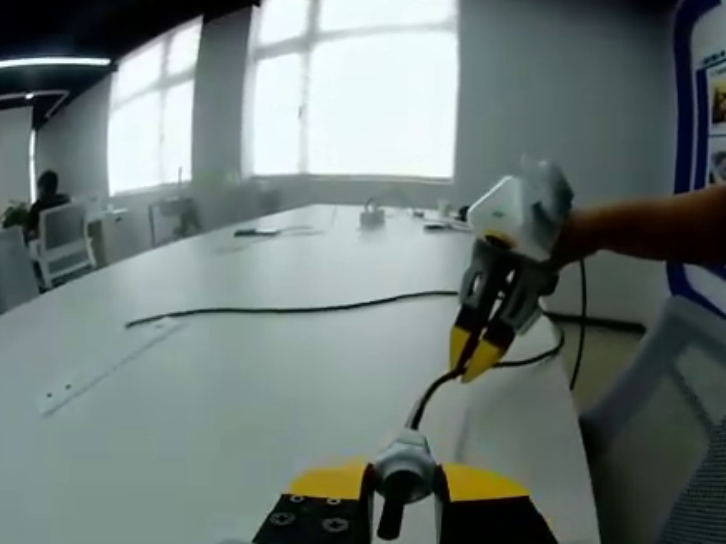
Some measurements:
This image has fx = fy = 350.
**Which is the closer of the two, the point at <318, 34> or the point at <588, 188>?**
the point at <588, 188>

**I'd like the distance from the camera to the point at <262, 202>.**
283 cm

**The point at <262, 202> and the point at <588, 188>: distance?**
247 cm

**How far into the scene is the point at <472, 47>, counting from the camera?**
197 cm

